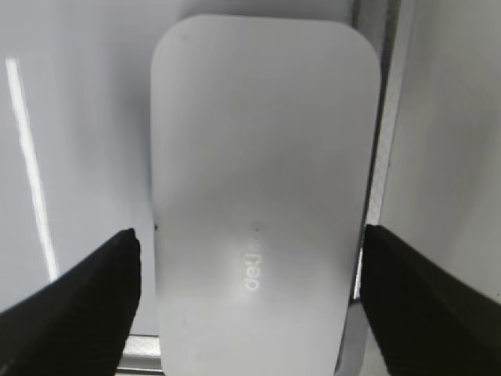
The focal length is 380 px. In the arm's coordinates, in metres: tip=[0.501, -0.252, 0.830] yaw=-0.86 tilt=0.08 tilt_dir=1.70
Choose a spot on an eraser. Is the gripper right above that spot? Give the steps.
Eraser: at (262, 180)
Spot straight below the gripper: (248, 254)
Error right in the image ~ 0.004 m
Error up in the image ~ 0.026 m
Image right, in the arm's axes = (cos(yaw), sin(yaw)) = (cos(-0.86), sin(-0.86)) = (0.652, -0.758)
Image up, in the arm's axes = (-sin(yaw), cos(yaw)) = (0.758, 0.652)
Move = error right * image right + error up * image up = 0.004 * (0.652, -0.758) + 0.026 * (0.758, 0.652) = (0.022, 0.014) m
Goal = tip + move = (0.501, -0.252) + (0.022, 0.014) = (0.523, -0.238) m
Distance to move = sqrt(0.022**2 + 0.014**2) = 0.026 m
Lined up (within 0.02 m)? 0.026 >= 0.02, so no
